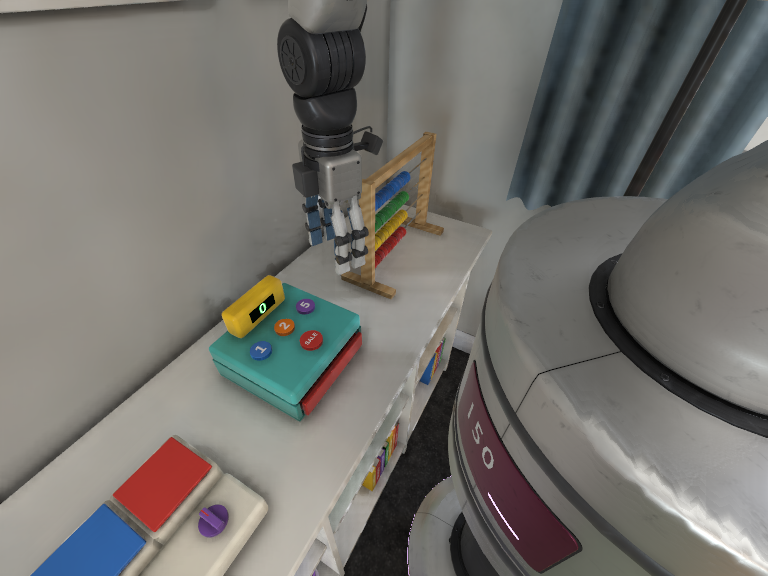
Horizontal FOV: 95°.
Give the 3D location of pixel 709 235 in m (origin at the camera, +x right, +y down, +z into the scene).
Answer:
(0.155, -0.025, 0.168)

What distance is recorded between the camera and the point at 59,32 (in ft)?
1.331

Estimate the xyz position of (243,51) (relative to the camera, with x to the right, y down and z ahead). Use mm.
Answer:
(-245, -412, 615)

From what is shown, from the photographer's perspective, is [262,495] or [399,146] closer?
[262,495]

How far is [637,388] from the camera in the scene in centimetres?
19.7

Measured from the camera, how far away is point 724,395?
186 millimetres

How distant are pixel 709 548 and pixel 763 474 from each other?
0.154ft

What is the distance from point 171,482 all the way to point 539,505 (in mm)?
461

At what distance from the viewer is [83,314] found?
0.533 metres

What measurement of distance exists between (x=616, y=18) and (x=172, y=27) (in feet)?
2.683

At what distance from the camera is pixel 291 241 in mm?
918

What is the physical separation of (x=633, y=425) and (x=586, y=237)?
0.175 m

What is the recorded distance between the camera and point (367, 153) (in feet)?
3.617

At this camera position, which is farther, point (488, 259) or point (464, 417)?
point (488, 259)

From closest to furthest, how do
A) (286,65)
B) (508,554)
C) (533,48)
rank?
1. (508,554)
2. (286,65)
3. (533,48)

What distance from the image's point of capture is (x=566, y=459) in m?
0.198

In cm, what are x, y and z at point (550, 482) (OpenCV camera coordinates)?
(10.2, 12.0, 21.7)

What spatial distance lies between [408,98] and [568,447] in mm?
1096

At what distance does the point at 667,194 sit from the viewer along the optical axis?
33.11 inches

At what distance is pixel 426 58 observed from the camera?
3.210ft

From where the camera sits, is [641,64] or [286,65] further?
[641,64]

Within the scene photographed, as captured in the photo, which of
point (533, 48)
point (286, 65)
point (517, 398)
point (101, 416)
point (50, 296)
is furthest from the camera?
point (533, 48)

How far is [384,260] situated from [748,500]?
0.804m
